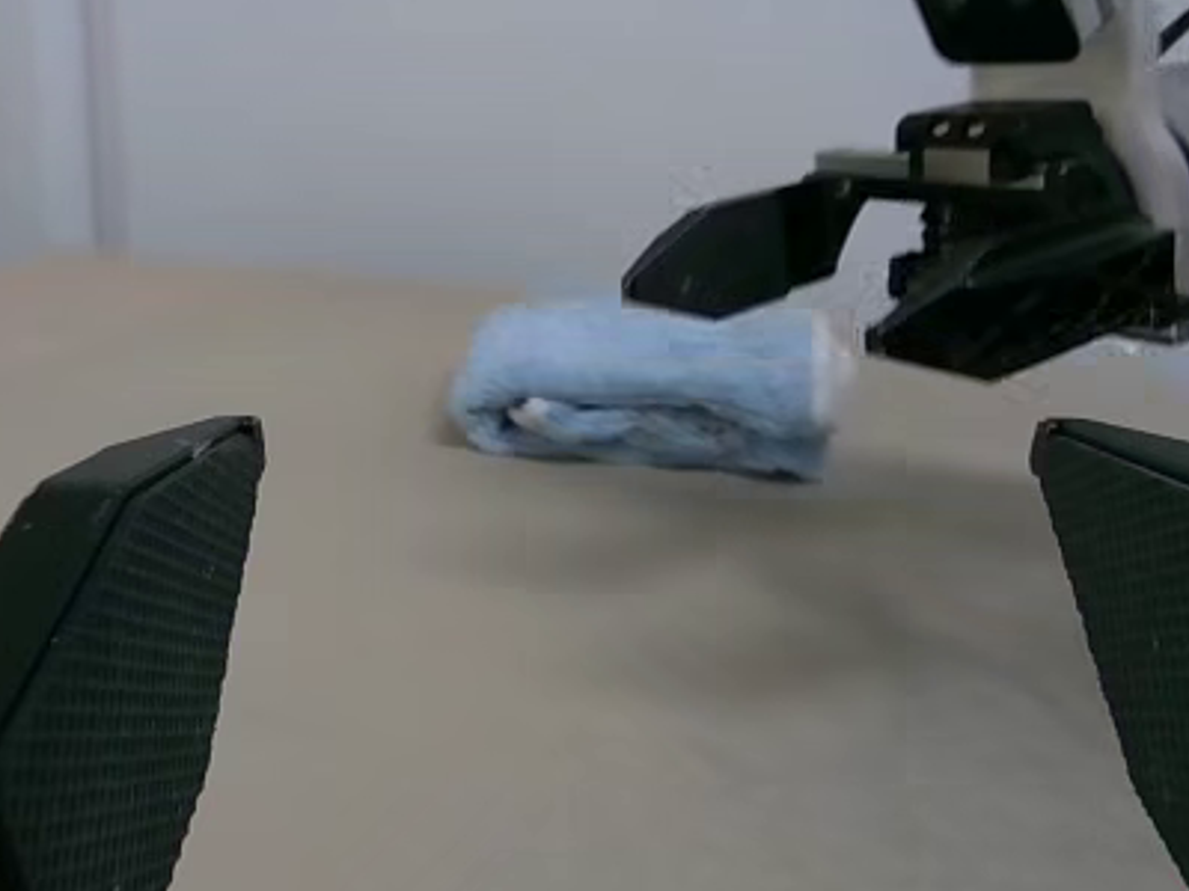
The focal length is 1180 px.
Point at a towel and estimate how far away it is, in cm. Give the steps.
Location: (563, 384)
Opposite edges: (465, 365), (832, 397)
Size in pixels = sqrt((832 - 465)**2 + (397 - 365)**2) = 368 px
True size ~ 13.7 cm
Distance = focal length * true size / size in pixels = 1180 * 13.7 / 368 = 43.9 cm
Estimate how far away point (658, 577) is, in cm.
35.8
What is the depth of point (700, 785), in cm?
25.9
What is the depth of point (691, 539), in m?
0.387
